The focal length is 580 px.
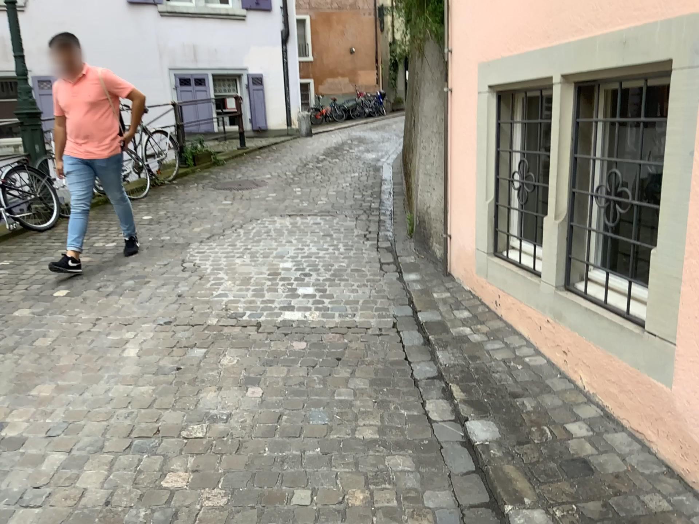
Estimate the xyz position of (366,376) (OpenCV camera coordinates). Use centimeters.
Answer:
(10, 53, 270)

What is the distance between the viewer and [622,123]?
212 centimetres

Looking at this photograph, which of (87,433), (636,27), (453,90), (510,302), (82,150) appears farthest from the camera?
(82,150)

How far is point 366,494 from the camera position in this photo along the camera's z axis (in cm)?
198

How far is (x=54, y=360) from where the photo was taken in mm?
2947

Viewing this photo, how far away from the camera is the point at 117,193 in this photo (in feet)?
15.0

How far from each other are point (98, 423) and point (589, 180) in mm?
2331

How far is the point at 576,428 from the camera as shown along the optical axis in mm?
2188

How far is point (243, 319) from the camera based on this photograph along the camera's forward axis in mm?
3328

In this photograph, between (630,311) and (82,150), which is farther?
(82,150)

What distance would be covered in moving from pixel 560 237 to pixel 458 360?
2.38 feet

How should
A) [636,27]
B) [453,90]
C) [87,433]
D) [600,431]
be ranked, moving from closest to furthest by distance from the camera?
[636,27]
[600,431]
[87,433]
[453,90]

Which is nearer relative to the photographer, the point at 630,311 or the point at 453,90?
the point at 630,311

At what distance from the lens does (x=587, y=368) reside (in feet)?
7.91

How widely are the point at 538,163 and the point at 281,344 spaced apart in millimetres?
1590

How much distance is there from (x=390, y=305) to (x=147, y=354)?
1.37 meters

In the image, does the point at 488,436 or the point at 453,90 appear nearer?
the point at 488,436

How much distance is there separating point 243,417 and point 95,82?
9.39ft

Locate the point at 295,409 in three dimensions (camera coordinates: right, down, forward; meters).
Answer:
(-0.21, 0.63, 2.47)

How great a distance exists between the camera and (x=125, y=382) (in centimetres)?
271

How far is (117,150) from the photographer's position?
436 centimetres

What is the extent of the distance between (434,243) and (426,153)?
67 centimetres

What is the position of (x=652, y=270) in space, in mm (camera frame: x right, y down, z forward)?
(1048, 27, 1970)
